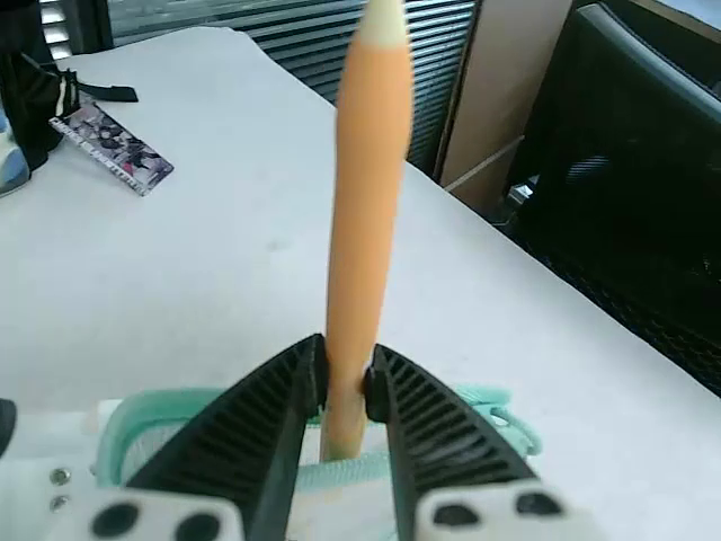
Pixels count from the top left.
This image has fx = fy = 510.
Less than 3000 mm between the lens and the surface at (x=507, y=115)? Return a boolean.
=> true
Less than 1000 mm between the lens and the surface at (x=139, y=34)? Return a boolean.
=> true
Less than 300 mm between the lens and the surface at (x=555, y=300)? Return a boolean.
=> false
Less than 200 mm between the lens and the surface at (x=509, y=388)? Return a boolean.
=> false
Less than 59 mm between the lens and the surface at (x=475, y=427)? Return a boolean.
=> false
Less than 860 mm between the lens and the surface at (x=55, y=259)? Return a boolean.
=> true
